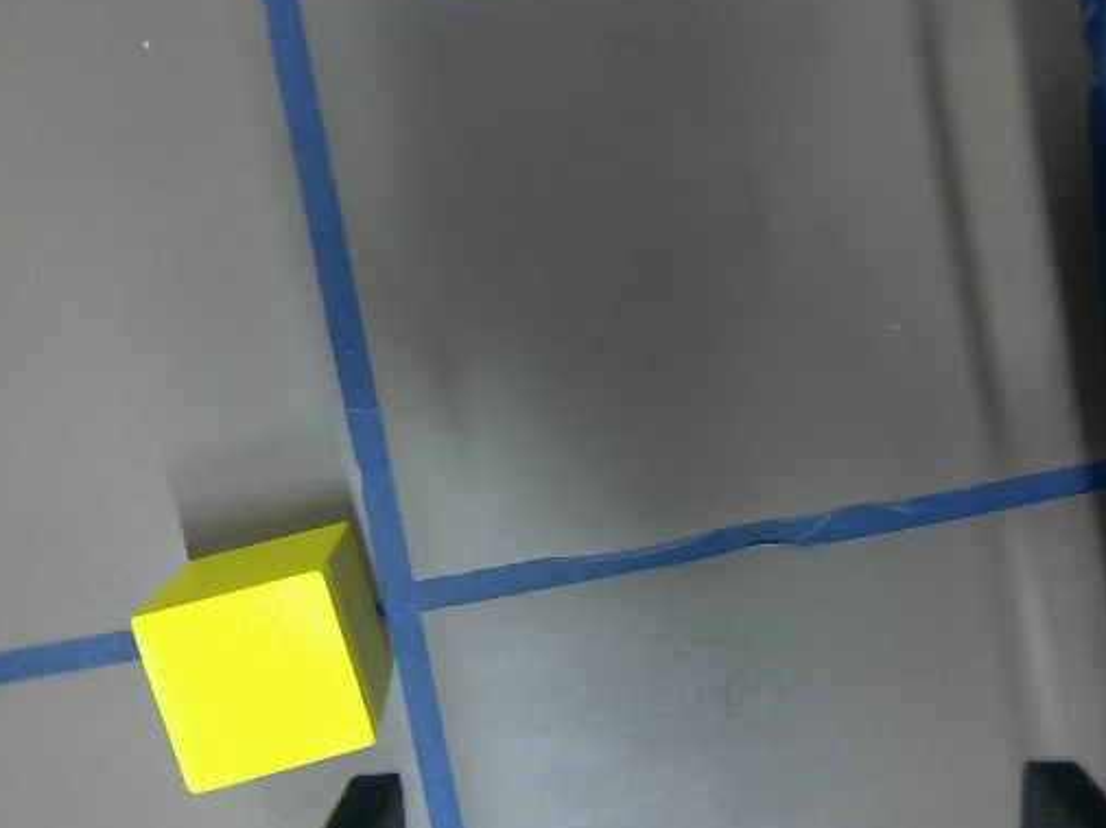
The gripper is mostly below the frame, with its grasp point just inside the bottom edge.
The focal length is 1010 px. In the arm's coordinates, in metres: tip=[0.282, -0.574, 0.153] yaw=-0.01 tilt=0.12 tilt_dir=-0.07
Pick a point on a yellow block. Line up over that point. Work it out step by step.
Yellow block: pixel (263, 643)
Going straight down, the gripper lands at: (606, 549)
Offset right in the picture ≈ -0.093 m
Offset up in the picture ≈ -0.007 m
Picture right, in the arm's axes = (cos(yaw), sin(yaw)) = (cos(-0.01), sin(-0.01)) = (1.000, -0.010)
Picture up, in the arm's axes = (-sin(yaw), cos(yaw)) = (0.010, 1.000)
Move = offset right * picture right + offset up * picture up = -0.093 * (1.000, -0.010) + (-0.007) * (0.010, 1.000) = (-0.093, -0.006) m
New position = tip + move = (0.282, -0.574) + (-0.093, -0.006) = (0.189, -0.580) m
Distance to move = sqrt((-0.093)^2 + (-0.006)^2) = 0.093 m
Lined up to begin with (within 0.02 m)? 0.093 >= 0.02, so no
